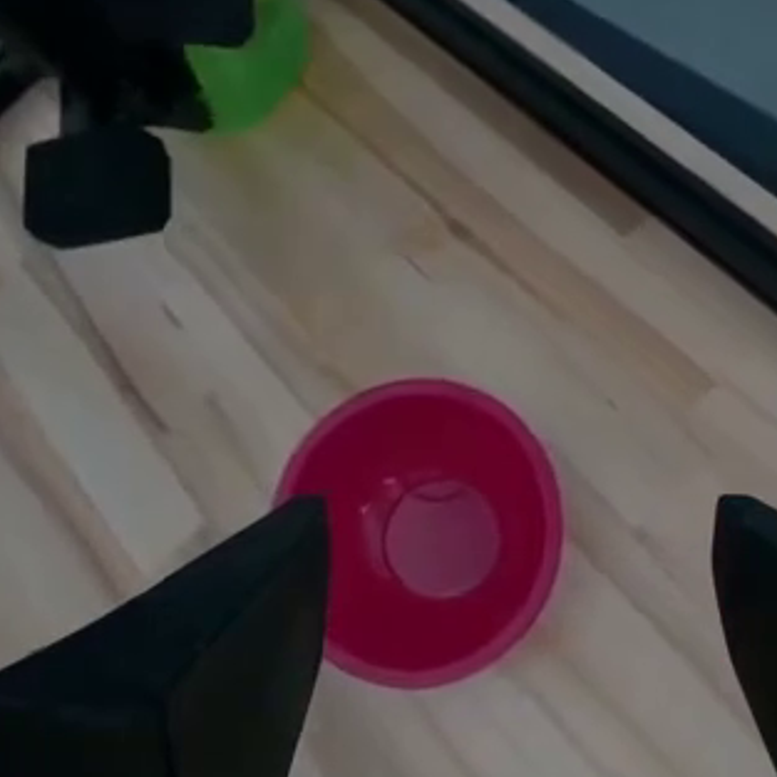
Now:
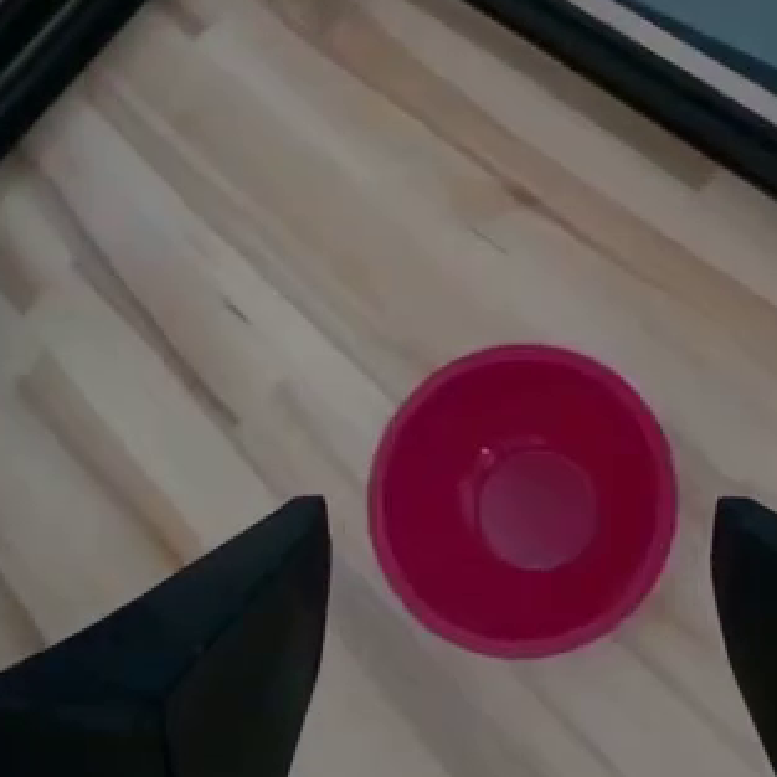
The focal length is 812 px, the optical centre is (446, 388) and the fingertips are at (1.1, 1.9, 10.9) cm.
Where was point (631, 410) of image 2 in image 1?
[526, 451]
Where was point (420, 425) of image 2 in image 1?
[327, 451]
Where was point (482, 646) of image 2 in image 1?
[378, 676]
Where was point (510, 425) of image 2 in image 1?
[417, 456]
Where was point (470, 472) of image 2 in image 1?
[377, 499]
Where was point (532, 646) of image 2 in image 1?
[425, 676]
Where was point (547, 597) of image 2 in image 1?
[443, 627]
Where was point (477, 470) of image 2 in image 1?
[385, 498]
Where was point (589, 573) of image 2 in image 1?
[483, 604]
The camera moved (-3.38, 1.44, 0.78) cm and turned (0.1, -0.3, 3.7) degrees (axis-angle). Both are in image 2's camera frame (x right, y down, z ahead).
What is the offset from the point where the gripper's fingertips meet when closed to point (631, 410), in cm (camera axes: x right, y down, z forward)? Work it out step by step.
In image 1: (526, 451)
Lens distortion: small
With the camera's turn undone = (526, 451) rotated by (-0.1, 0.3, -3.7) degrees = (534, 447)
Disparity in x = 534 - 631 = -97 px
Pixels from centre = 534 - 446 = 88 px
Depth = (focal length × move right - pixels from centre × move ahead) / disparity = (812 × (-3.38) - 88 × 0.78) / (-97) = (-2744.56 - 68.64) / (-97) = -2813.2 / (-97) = 29.0 cm
Right of the camera = (x - centre x) × depth / focal length = (631 - 446) × 29.0 / 812 = 6.6 cm
Down from the camera = (y - centre y) × depth / focal length = (410 - 388) × 29.0 / 812 = 0.8 cm
Offset = (right, down, depth) - fingertips = (6.6, 0.8, 29.0) - (1.1, 1.9, 10.9) = (5.5, -1.1, 18.1) cm
If I closed now, would that point be between the fingertips? no
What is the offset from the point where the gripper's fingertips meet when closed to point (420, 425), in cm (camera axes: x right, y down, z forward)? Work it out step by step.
In image 1: (327, 451)
Lens distortion: small
With the camera's turn undone = (327, 451) rotated by (-0.1, 0.3, -3.7) degrees = (336, 460)
Disparity in x = 336 - 420 = -84 px
Pixels from centre = 336 - 446 = -110 px
Depth = (focal length × move right - pixels from centre × move ahead) / disparity = (812 × (-3.38) - (-110) × 0.78) / (-84) = (-2744.56 - (-85.8)) / (-84) = -2658.76 / (-84) = 31.7 cm
Right of the camera = (x - centre x) × depth / focal length = (420 - 446) × 31.7 / 812 = -1.0 cm
Down from the camera = (y - centre y) × depth / focal length = (425 - 388) × 31.7 / 812 = 1.4 cm
Offset = (right, down, depth) - fingertips = (-1.0, 1.4, 31.7) - (1.1, 1.9, 10.9) = (-2.1, -0.5, 20.8) cm
If I closed now, would that point be between the fingertips? no
